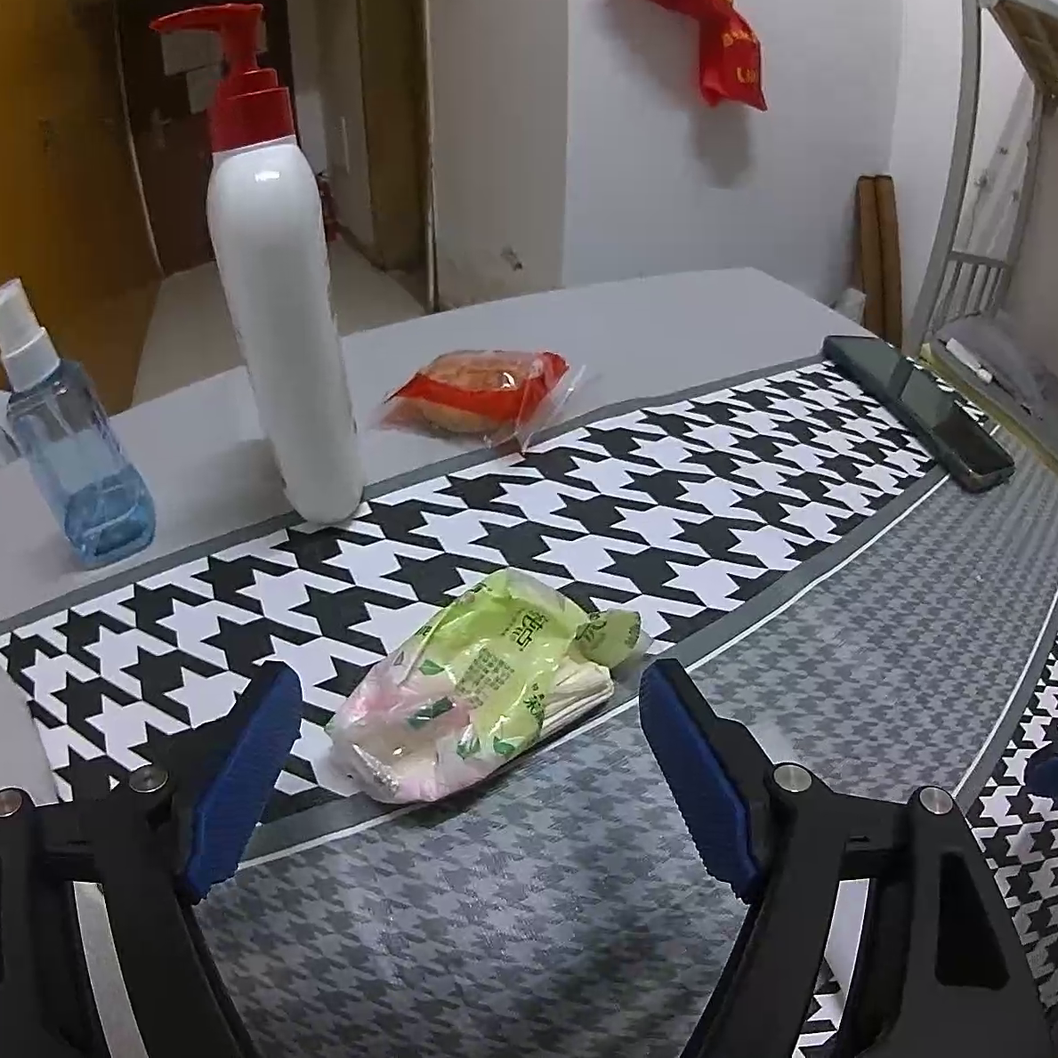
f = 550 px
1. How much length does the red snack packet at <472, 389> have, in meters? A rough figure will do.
About 0.07 m.
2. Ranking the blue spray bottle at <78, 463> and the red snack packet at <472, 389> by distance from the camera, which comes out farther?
The farther one is the red snack packet.
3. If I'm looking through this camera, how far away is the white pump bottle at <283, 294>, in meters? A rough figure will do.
It's 0.15 m away.
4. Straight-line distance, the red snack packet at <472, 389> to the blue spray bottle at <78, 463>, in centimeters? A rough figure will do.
About 18 cm.
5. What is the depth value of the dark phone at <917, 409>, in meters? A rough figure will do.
Approximately 0.26 m.
